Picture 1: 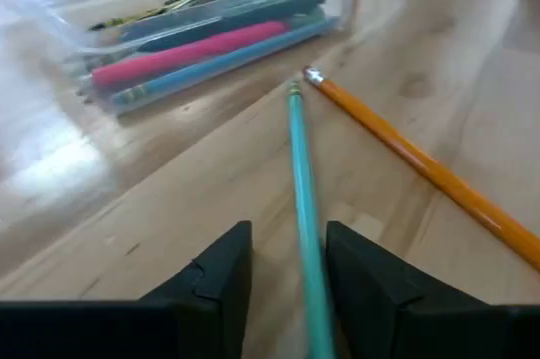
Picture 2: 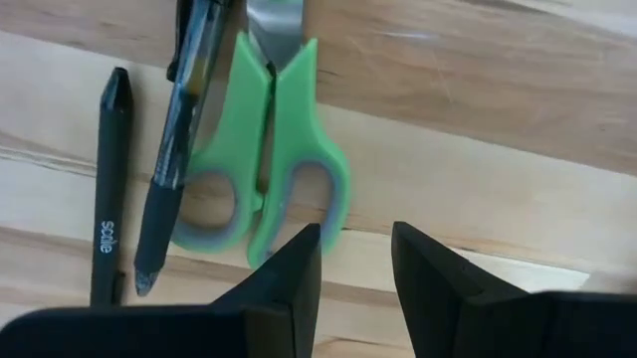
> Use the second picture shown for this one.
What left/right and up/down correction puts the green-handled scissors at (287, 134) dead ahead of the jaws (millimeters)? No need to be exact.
left 22 mm, then up 31 mm
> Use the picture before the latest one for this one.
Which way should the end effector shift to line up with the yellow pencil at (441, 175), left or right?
right
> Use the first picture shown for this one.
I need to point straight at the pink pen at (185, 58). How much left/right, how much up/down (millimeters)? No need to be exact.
left 56 mm, then up 59 mm
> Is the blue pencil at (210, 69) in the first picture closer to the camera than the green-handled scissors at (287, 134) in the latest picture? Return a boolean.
false
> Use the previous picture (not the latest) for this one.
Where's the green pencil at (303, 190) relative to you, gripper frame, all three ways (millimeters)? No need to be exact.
right 6 mm, then up 9 mm, then forward 22 mm
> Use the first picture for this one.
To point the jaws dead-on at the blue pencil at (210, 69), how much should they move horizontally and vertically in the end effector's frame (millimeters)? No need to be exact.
left 41 mm, then up 53 mm
